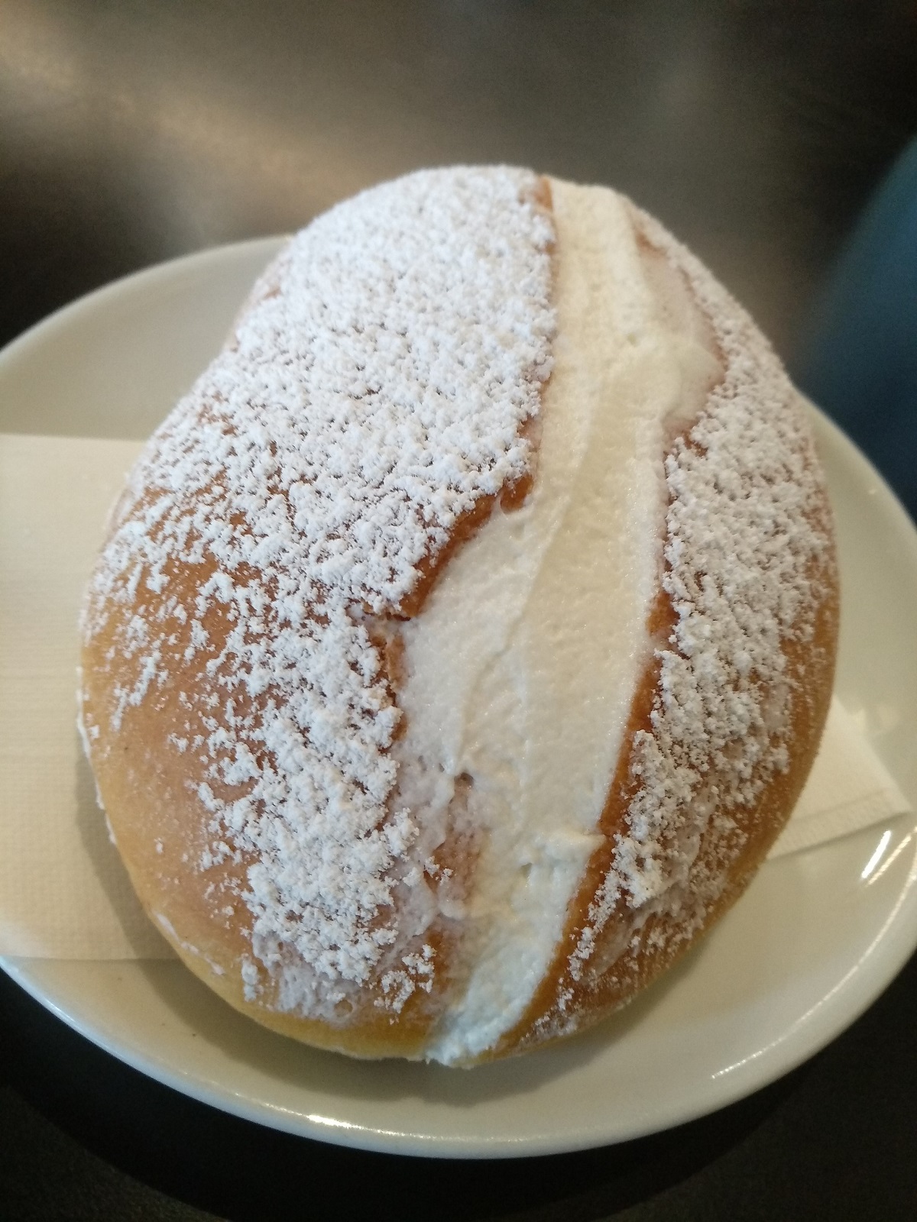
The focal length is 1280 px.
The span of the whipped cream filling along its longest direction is 11 centimeters.
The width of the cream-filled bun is 9 centimeters.
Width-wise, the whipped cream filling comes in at 3 centimeters.
